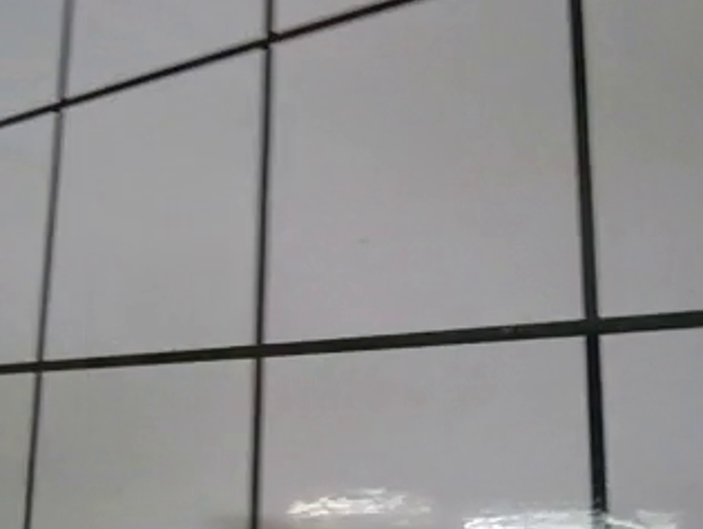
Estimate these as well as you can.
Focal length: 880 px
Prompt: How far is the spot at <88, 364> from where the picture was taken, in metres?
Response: 0.302 metres

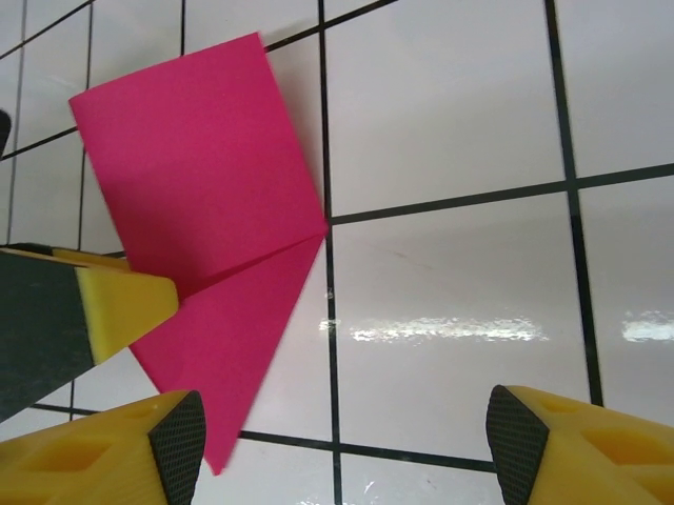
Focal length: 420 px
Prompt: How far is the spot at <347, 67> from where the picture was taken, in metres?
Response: 0.198 metres

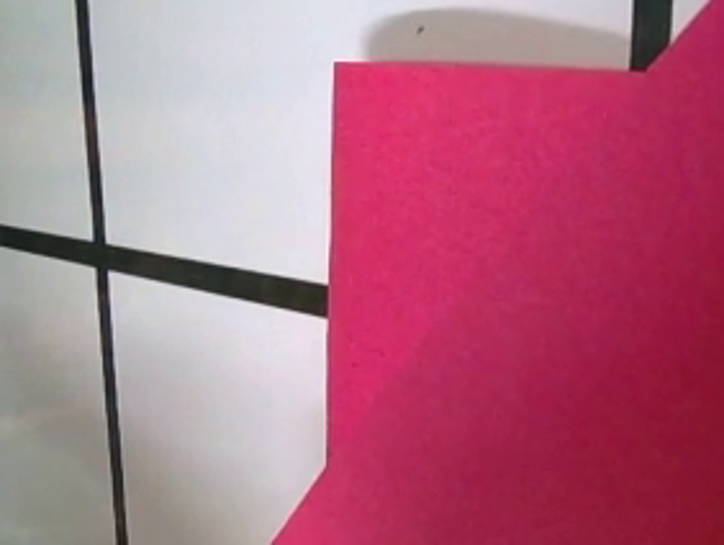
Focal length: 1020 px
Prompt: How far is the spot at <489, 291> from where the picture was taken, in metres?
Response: 0.086 metres

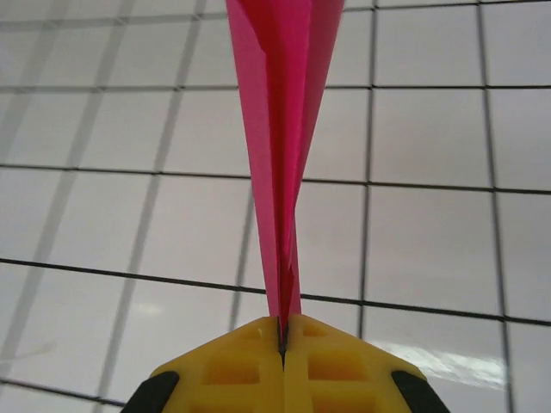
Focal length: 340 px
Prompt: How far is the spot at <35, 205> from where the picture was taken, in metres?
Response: 0.347 metres

